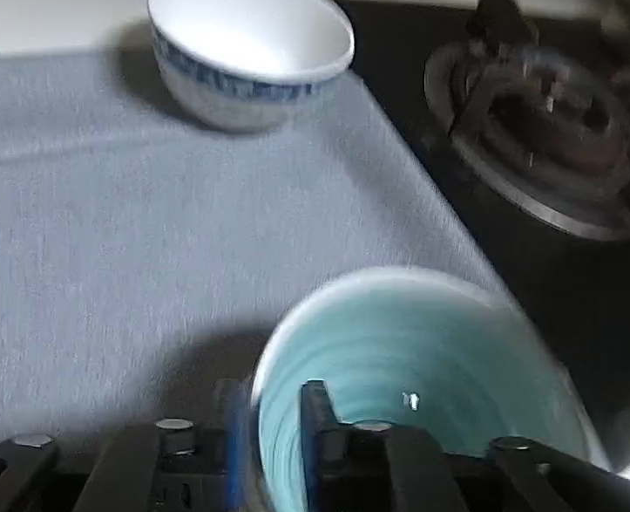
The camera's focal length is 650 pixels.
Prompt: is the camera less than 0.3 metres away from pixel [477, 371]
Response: Yes

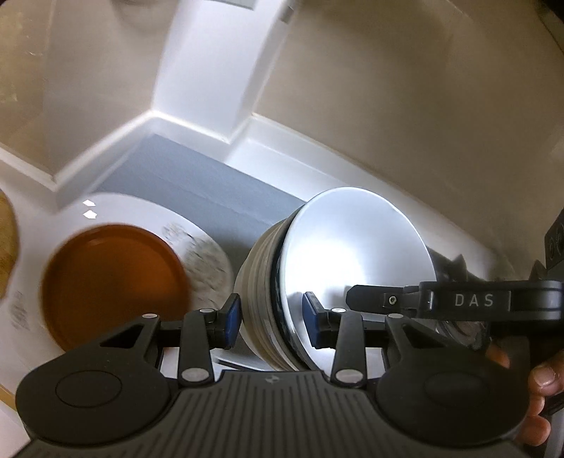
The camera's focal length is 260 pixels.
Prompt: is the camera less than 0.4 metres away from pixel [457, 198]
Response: No

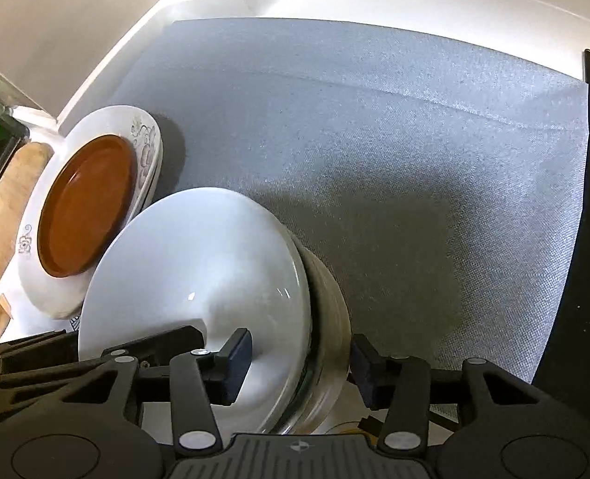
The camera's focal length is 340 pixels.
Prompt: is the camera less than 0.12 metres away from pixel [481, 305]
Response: No

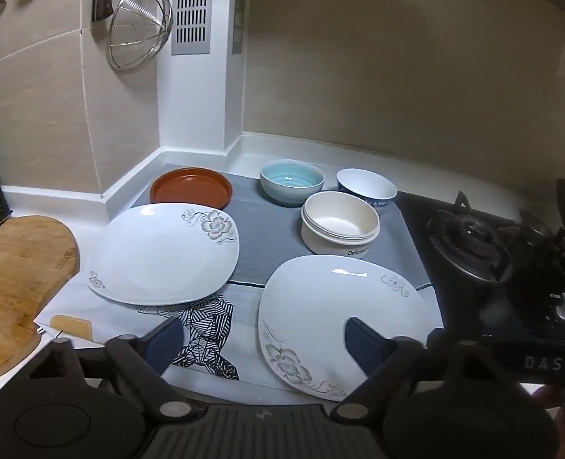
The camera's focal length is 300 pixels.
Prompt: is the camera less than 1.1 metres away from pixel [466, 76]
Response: Yes

